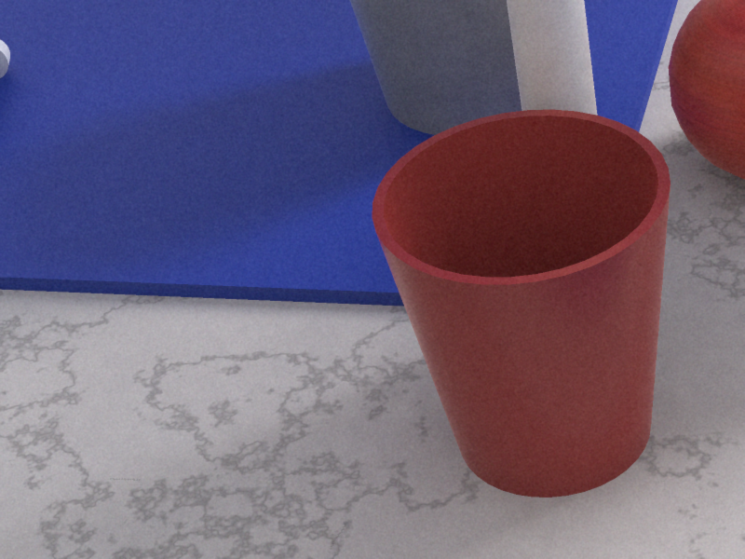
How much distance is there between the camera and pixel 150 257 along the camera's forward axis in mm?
672

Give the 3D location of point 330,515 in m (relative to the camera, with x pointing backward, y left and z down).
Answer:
(-0.569, 0.012, 0.065)

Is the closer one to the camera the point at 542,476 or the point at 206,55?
the point at 542,476

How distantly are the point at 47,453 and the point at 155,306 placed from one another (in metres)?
0.070

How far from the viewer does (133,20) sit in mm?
800

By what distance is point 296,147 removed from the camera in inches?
27.94

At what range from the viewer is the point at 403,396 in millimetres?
604

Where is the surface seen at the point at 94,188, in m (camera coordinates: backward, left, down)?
(-0.710, 0.095, -0.031)

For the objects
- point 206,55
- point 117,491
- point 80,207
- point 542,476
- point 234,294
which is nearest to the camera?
point 542,476

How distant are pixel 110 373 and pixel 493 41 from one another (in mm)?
163

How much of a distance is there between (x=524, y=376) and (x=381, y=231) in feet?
0.170

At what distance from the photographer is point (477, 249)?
1.892 feet

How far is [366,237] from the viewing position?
2.170 feet

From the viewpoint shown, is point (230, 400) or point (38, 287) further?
point (38, 287)

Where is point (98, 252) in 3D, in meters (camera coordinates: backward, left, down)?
(-0.679, 0.089, -0.009)

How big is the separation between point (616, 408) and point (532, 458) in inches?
1.03

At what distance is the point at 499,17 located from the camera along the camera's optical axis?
66.5 centimetres

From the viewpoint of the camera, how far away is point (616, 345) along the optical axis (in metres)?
0.528

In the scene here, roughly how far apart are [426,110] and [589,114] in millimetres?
144

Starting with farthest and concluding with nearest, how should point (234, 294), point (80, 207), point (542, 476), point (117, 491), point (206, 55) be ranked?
point (206, 55)
point (80, 207)
point (234, 294)
point (117, 491)
point (542, 476)

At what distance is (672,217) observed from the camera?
0.652 m

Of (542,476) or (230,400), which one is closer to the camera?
(542,476)

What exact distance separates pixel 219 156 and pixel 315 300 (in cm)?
9.0
